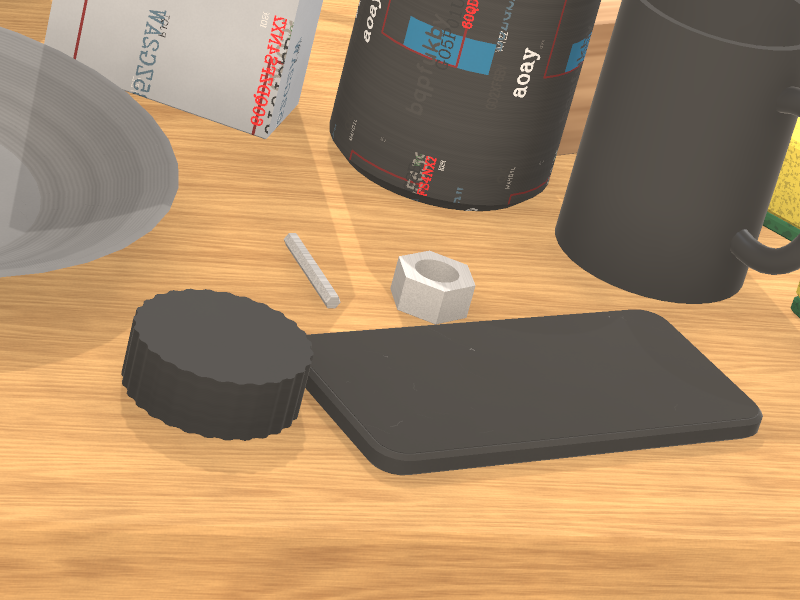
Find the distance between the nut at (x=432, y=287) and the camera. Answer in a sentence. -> I'd estimate 40.6 inches.
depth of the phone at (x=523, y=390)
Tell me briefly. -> Roughly 39.1 inches.
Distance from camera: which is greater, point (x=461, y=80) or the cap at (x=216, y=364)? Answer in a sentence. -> Point (x=461, y=80), it's more distant.
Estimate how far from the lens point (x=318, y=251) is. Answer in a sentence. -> The depth is 41.9 inches.
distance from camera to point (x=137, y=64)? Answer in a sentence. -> The camera is 44.8 inches from point (x=137, y=64).
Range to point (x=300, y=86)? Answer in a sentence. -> The camera is 45.8 inches from point (x=300, y=86).
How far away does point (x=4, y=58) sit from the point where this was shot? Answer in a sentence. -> The depth is 43.3 inches.
